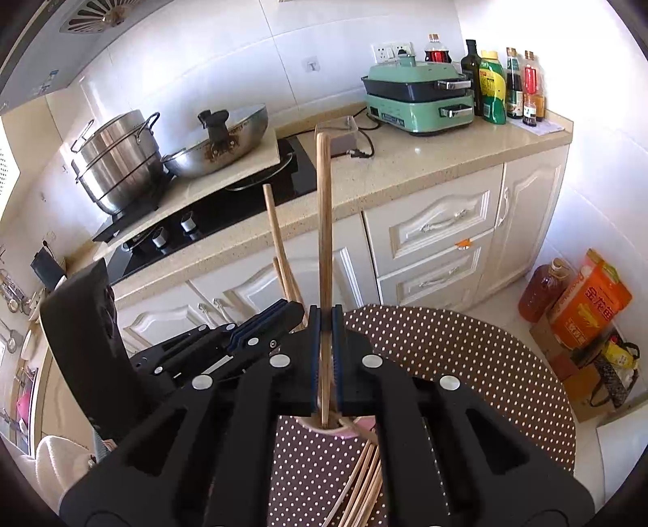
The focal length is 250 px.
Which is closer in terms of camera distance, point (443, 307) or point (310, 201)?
point (310, 201)

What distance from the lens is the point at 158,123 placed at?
2.333 ft

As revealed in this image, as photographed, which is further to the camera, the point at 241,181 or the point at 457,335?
the point at 241,181

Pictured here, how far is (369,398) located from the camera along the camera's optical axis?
6.5cm

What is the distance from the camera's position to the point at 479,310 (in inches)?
37.53

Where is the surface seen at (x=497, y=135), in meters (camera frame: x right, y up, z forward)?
(0.473, 0.318, 0.512)

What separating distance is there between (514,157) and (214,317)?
34.70 inches

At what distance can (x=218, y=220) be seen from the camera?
1.758 feet

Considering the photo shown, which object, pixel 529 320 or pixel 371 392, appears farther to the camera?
pixel 529 320

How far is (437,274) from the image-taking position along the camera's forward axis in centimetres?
69.4

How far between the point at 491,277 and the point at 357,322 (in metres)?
0.752

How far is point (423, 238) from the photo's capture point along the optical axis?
0.581m

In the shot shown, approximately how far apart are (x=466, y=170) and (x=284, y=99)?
683 millimetres

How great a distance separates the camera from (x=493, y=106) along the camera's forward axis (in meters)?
0.529

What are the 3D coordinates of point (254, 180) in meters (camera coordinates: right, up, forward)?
(-0.184, 0.181, 0.610)

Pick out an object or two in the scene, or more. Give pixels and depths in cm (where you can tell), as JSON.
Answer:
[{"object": "cup", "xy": [348, 432]}, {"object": "oil bottle", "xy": [542, 292]}, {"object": "wok", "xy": [227, 138], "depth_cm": 46.9}, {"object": "steel pot", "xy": [116, 163]}, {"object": "kitchen counter", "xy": [404, 170], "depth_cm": 48.4}, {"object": "green cooker", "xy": [421, 97], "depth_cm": 49.2}]

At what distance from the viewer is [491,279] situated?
2.727 ft
